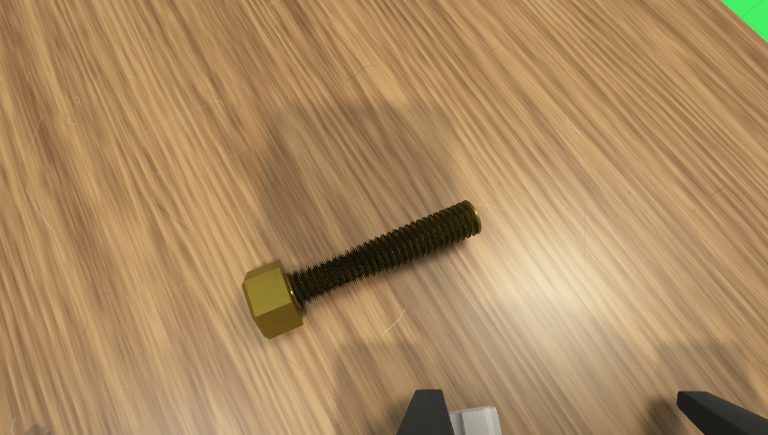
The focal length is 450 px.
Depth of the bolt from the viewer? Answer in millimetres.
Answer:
107
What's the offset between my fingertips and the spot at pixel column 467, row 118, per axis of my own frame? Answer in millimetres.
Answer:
left by 15, up by 67, forward by 45
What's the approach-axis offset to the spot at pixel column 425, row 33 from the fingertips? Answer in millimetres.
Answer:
62
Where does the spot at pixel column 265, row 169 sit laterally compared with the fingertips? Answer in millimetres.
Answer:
left by 76
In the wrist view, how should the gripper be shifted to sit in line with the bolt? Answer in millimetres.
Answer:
left by 64, up by 24
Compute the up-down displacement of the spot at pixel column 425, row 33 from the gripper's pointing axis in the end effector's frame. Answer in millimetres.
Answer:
up by 96
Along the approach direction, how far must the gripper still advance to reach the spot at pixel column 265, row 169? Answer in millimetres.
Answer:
36
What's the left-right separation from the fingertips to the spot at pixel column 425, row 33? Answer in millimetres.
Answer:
left by 27
